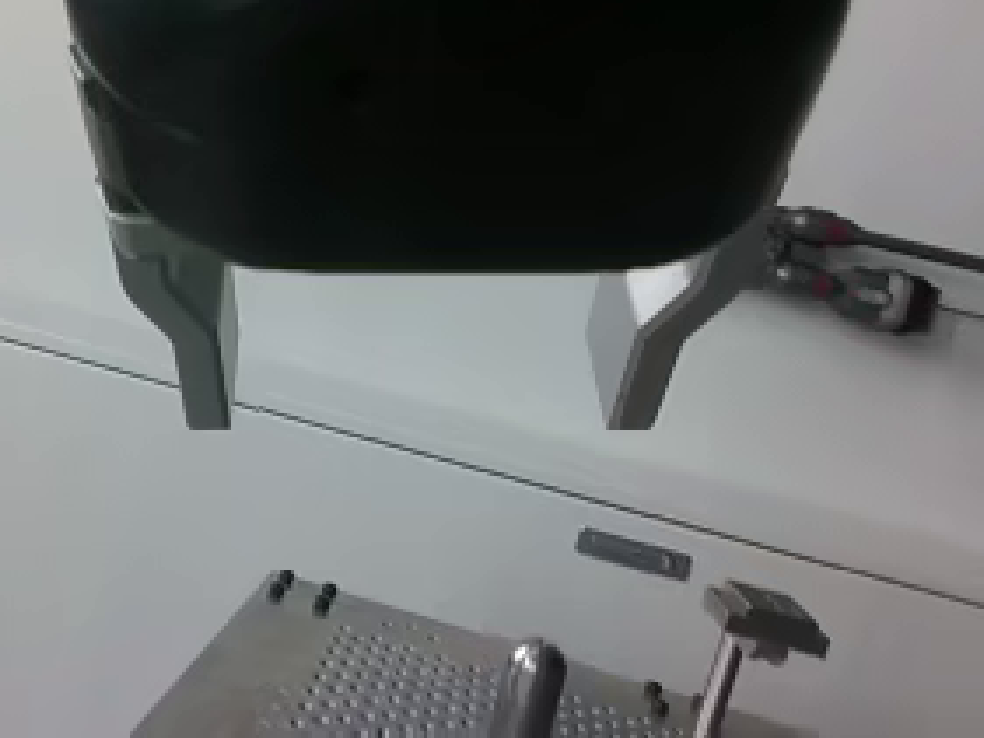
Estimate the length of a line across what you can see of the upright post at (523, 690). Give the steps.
Real size ≈ 1.2 cm
Endpoints: (498, 684), (560, 699)
Apparent size = √((560 - 498)² + (699 - 684)²) = 64 px
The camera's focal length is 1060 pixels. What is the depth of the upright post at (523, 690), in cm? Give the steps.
Depth = focal length · real size / apparent size = 1060 · 1.2 / 64 = 19.9 cm
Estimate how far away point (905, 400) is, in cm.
130.5
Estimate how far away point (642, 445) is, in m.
1.364
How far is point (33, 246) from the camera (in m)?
1.499
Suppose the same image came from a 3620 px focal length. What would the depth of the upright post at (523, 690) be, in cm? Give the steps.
Depth = focal length · real size / apparent size = 3620 · 1.2 / 64 = 67.9 cm
